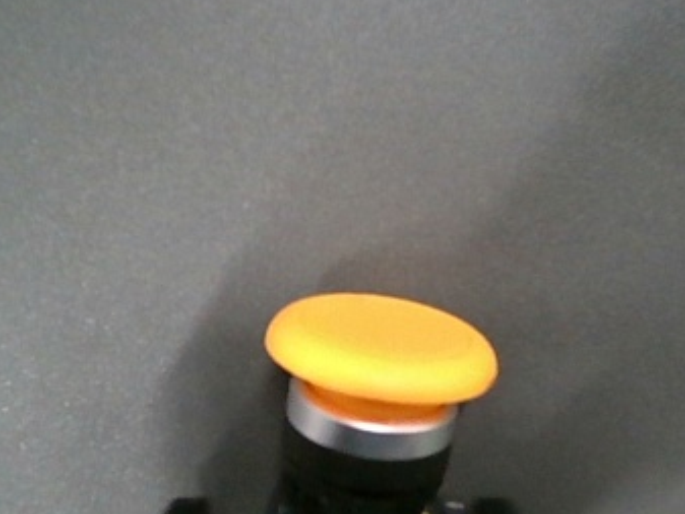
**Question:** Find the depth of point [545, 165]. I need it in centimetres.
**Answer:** 14.6 centimetres

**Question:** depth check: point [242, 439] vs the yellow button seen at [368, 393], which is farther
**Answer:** Point [242, 439]

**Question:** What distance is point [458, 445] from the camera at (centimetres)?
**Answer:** 15.5 centimetres

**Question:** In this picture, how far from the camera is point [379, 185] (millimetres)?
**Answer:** 147 millimetres

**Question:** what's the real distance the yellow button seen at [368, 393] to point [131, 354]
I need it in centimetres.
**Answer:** 5.4 centimetres

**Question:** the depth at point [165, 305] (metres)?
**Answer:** 0.152 metres

